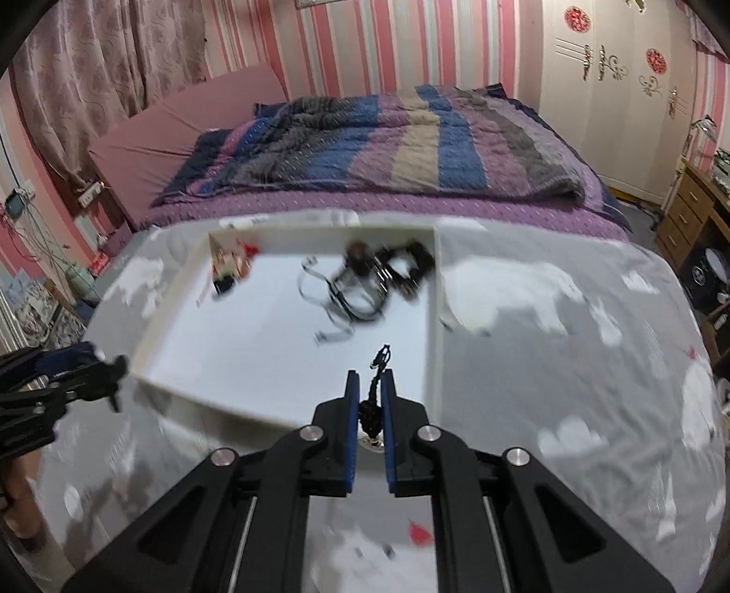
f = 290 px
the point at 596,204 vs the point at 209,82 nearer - The point at 596,204.
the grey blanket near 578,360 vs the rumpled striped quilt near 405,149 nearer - The grey blanket.
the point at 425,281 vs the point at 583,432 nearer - The point at 583,432.
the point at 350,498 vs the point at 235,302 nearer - The point at 350,498.
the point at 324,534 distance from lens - 17.0 centimeters.
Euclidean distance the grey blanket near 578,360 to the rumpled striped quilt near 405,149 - 104.7 centimeters.
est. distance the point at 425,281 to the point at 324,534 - 27.3 centimeters.
